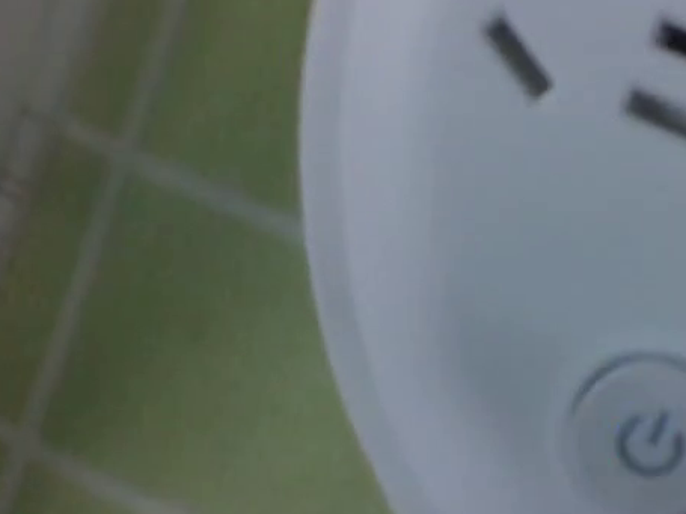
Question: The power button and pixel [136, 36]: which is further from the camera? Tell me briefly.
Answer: Pixel [136, 36] sits farther back.

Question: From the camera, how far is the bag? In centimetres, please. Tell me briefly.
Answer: I don't see the bag anywhere in the frame.

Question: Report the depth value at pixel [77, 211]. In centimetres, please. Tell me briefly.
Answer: Estimated at 16.8 cm.

